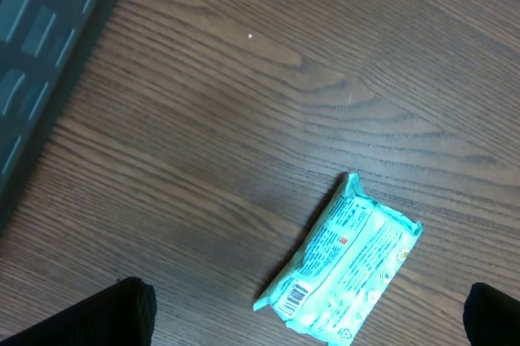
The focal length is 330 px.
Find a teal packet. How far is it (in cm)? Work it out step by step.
Position in the image: (322, 295)
Edge pixels: (297, 331), (385, 206)
Size in the image = √((385 - 297)² + (331 - 206)²) = 153 px
Real size ≈ 11.7 cm
Distance from the camera = focal length · real size / size in the image = 330 · 11.7 / 153 = 25.2 cm
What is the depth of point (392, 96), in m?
0.269
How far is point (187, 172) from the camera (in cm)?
25.3
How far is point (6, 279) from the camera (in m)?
0.241
